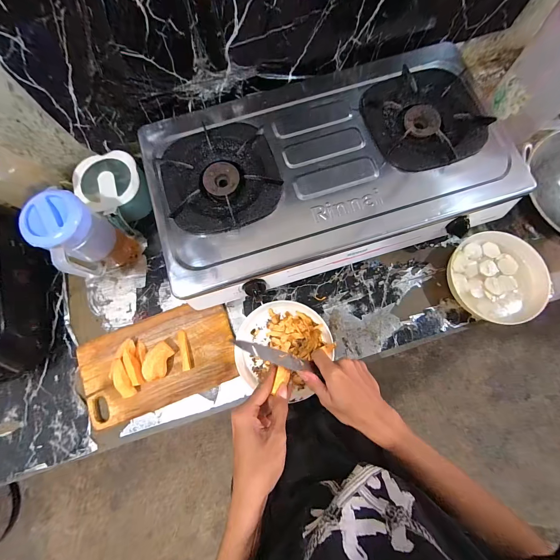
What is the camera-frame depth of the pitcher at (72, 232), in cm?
52.9
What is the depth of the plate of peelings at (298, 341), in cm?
54.4
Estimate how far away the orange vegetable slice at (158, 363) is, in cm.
53.3
